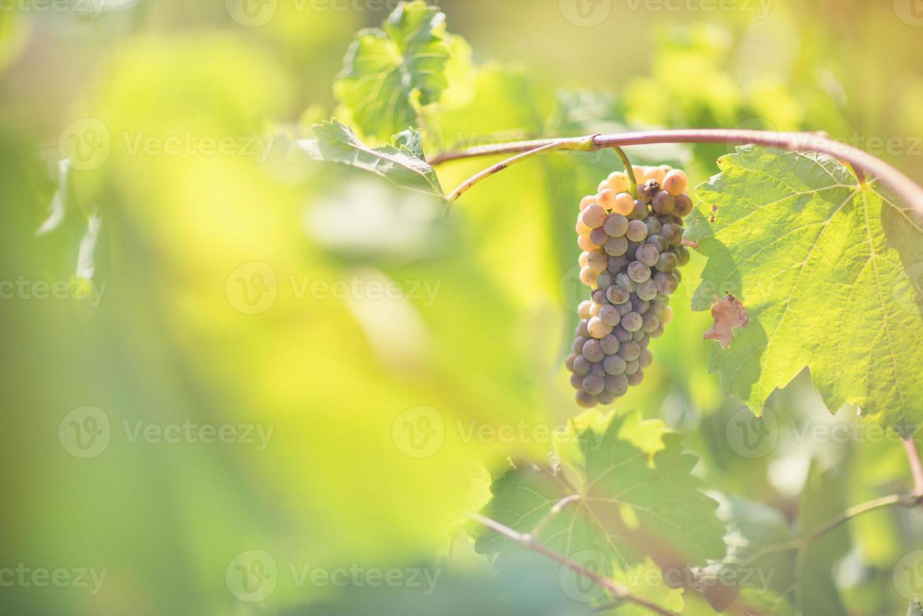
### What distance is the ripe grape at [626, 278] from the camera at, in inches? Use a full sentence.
Looking through the camera, the ripe grape at [626, 278] is about 18.7 inches away.

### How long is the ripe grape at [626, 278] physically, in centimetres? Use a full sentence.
Physically, the ripe grape at [626, 278] is about 12.6 centimetres in length.

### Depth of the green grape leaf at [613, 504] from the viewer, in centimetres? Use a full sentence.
In camera coordinates, the green grape leaf at [613, 504] has a depth of 53.7 centimetres.

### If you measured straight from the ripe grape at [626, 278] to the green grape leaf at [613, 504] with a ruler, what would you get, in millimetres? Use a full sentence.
distance from the ripe grape at [626, 278] to the green grape leaf at [613, 504] is roughly 142 millimetres

